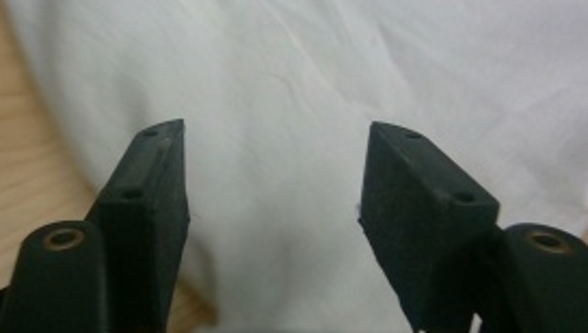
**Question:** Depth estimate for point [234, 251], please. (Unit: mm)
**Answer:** I'd say 153 mm.

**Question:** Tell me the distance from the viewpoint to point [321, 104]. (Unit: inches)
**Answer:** Looks like 7.3 in.

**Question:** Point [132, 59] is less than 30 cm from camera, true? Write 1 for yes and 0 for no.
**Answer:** 1

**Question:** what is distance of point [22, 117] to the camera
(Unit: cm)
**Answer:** The camera is 15.8 cm from point [22, 117].

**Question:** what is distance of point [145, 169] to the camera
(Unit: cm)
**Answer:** 8.1 cm, roughly.

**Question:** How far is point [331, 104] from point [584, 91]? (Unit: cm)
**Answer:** Approximately 11.6 cm.

